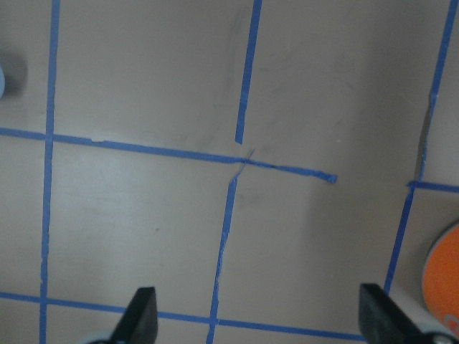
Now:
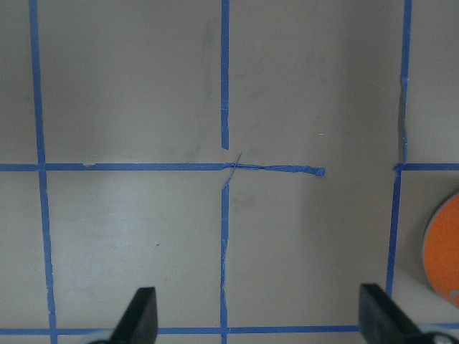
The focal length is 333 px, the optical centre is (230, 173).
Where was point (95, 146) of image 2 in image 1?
[106, 122]
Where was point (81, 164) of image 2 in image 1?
[89, 139]
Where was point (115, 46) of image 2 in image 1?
[138, 20]
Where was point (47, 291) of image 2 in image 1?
[42, 261]
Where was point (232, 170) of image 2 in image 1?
[243, 165]
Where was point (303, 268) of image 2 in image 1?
[300, 272]
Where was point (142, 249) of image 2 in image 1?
[141, 232]
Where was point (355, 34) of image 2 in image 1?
[390, 40]
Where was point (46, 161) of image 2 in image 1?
[55, 132]
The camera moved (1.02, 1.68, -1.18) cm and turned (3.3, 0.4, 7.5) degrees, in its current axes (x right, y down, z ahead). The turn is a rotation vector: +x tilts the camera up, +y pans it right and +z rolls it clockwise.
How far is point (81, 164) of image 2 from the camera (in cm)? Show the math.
Match in image 1: (89, 139)
Lens distortion: small
Without the rotation = (89, 139) rotated by (-3.3, -0.4, -7.5) degrees = (85, 177)
Disparity in y = 177 - 164 = 13 px
Pixels from centre = 177 - 173 = 4 px
Depth = (focal length · move down - pixels from centre · move ahead) / disparity = (333 · 1.68 - 4 · (-1.18)) / 13 = (559.44 - (-4.72)) / 13 = 564.16 / 13 = 43.4 cm
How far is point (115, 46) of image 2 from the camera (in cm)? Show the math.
Match in image 1: (138, 20)
Lens distortion: small
Without the rotation = (138, 20) rotated by (-3.3, -0.4, -7.5) degrees = (120, 55)
Disparity in y = 55 - 46 = 9 px, too small to triangulate
Depth by eye ≈ 42.6 cm
